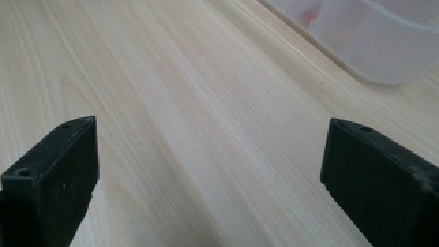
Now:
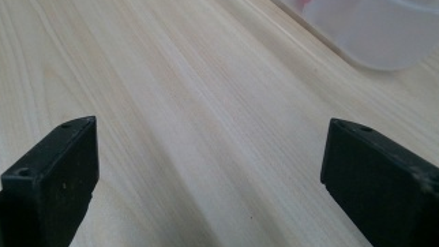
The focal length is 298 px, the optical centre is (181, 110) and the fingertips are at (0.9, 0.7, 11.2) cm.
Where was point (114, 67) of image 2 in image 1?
[129, 79]
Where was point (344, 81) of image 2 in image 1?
[349, 93]
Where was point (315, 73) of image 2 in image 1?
[321, 85]
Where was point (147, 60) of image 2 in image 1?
[161, 73]
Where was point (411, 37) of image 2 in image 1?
[412, 53]
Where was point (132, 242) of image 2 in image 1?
[149, 246]
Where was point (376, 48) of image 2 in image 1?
[380, 63]
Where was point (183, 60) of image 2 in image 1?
[195, 73]
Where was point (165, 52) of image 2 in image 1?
[178, 65]
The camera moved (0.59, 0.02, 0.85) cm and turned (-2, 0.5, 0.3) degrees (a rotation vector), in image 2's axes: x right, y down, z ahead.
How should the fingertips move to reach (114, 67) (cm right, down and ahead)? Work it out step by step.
In image 1: (129, 79)
Lens distortion: small
Without the rotation = (129, 79) rotated by (2, -0.5, -0.3) degrees = (126, 69)
Parallax in x = 126 − 114 = 12 px
Pixels from centre = 126 − 181 = -55 px
Depth = (focal length × move right − pixels from centre × move ahead) / parallax = (298 × 0.59 − (-55) × 0.85) / 12 = (175.82 − (-46.75)) / 12 = 222.57 / 12 = 18.5 cm
Right of the camera = (x − centre x) × depth / focal length = (114 − 181) × 18.5 / 298 = -4.2 cm
Down from the camera = (y − centre y) × depth / focal length = (67 − 110) × 18.5 / 298 = -2.7 cm
Offset = (right, down, depth) − fingertips = (-4.2, -2.7, 18.5) − (0.9, 0.7, 11.2) = (-5.1, -3.4, 7.3) cm
Between the fingers? no
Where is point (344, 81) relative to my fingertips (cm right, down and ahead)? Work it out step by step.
In image 1: (349, 93)
Lens distortion: small
Without the rotation = (349, 93) rotated by (2, -0.5, -0.3) degrees = (346, 82)
Parallax in x = 346 − 344 = 2 px, too small to triangulate
Depth by eye ≈ 16.6 cm
Right of the camera = (x − centre x) × depth / focal length = (344 − 181) × 16.6 / 298 = 9.1 cm
Down from the camera = (y − centre y) × depth / focal length = (81 − 110) × 16.6 / 298 = -1.6 cm
Offset = (right, down, depth) − fingertips = (9.1, -1.6, 16.6) − (0.9, 0.7, 11.2) = (8.2, -2.3, 5.4) cm
Between the fingers? no
